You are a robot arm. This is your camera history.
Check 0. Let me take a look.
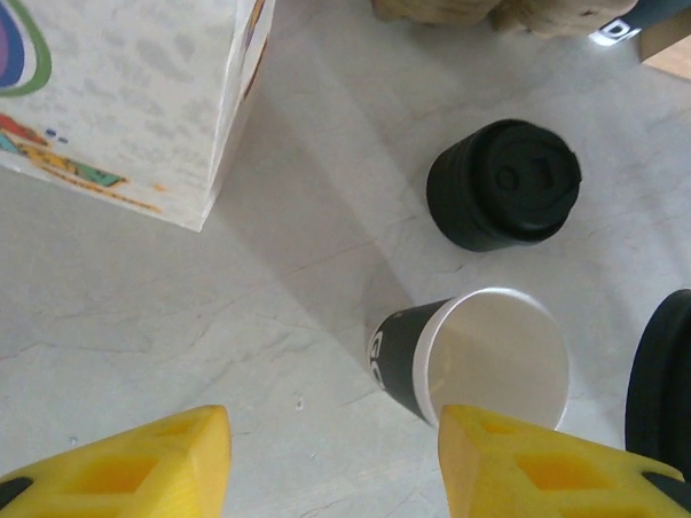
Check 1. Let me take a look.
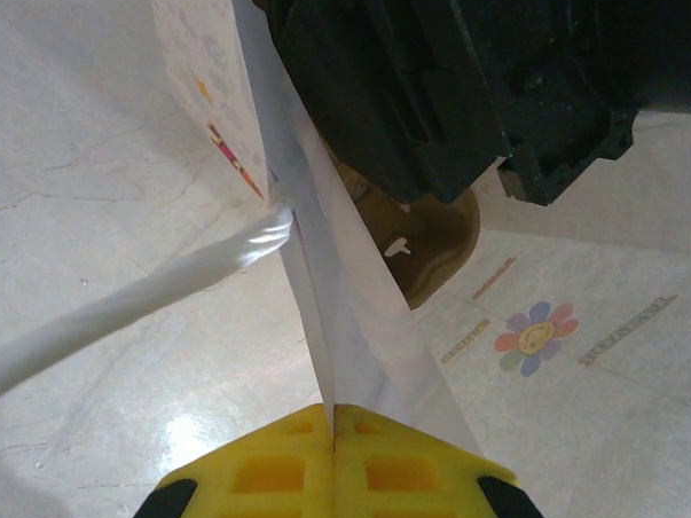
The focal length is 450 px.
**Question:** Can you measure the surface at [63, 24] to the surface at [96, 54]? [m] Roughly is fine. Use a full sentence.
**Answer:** The estimated distance from the surface at [96, 54] to the surface at [63, 24] is 0.02 m.

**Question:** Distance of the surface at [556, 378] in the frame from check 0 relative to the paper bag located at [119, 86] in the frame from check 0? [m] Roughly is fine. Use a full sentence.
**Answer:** The vector from the paper bag located at [119, 86] in the frame from check 0 to the surface at [556, 378] in the frame from check 0 has a length of 0.24 m.

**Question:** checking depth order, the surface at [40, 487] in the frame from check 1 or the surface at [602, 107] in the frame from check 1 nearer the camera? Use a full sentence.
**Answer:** The nearer to the camera, of the surface at [40, 487] in the frame from check 1 and the surface at [602, 107] in the frame from check 1, is the surface at [602, 107] in the frame from check 1.

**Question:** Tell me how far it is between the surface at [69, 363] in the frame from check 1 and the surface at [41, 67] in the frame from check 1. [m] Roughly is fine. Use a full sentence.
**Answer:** The distance separating the surface at [69, 363] in the frame from check 1 and the surface at [41, 67] in the frame from check 1 is roughly 0.18 m.

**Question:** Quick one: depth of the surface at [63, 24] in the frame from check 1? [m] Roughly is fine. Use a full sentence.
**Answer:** The surface at [63, 24] in the frame from check 1 lies at roughly 0.26 m from the camera.

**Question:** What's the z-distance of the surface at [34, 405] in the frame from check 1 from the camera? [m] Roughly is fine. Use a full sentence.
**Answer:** The distance from the camera to the surface at [34, 405] in the frame from check 1 is 0.28 m.

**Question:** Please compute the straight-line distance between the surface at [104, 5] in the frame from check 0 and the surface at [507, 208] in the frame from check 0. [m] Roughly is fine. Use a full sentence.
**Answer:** The distance separating the surface at [104, 5] in the frame from check 0 and the surface at [507, 208] in the frame from check 0 is roughly 0.26 m.

